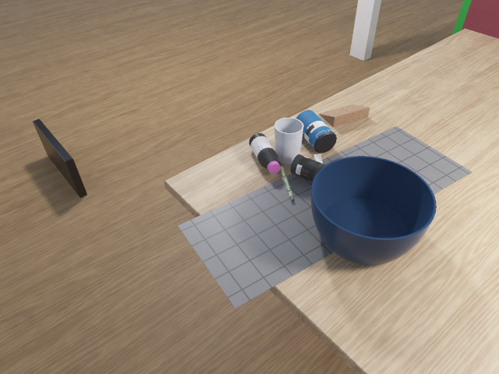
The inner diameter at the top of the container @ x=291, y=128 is 67 mm.
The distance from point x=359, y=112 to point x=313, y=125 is 192 mm.
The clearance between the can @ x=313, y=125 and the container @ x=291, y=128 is 30 mm.
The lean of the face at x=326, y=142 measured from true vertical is 0 deg.
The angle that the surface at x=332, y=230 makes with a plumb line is 3 deg.
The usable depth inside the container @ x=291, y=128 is 94 mm.
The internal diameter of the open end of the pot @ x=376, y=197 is 231 mm.
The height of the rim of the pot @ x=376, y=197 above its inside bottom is 102 mm.
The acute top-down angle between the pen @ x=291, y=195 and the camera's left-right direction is 81 deg.
